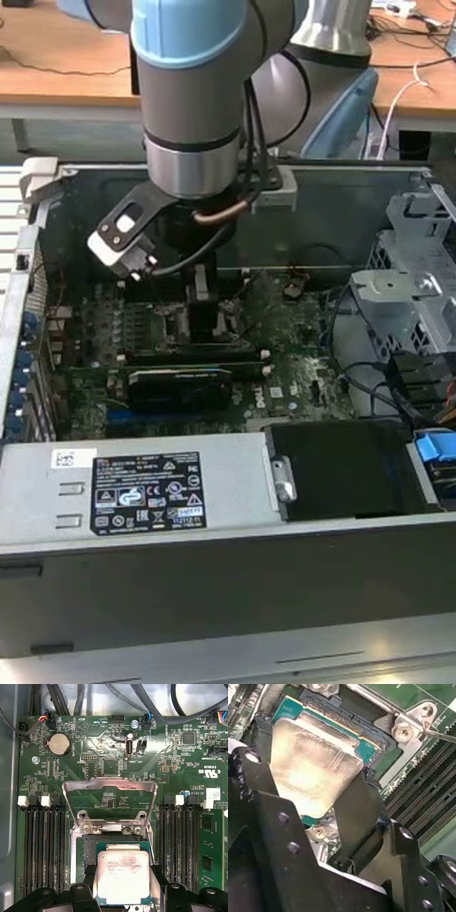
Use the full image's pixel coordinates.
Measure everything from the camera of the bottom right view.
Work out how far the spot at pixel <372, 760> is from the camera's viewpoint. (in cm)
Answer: 17.2 centimetres
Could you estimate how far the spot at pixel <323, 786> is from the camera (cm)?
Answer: 15.5 centimetres
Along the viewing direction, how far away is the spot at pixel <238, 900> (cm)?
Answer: 6.6 centimetres
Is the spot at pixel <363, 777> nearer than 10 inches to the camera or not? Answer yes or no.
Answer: yes
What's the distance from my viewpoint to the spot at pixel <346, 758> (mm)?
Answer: 147 millimetres
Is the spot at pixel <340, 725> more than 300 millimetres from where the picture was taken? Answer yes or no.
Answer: no
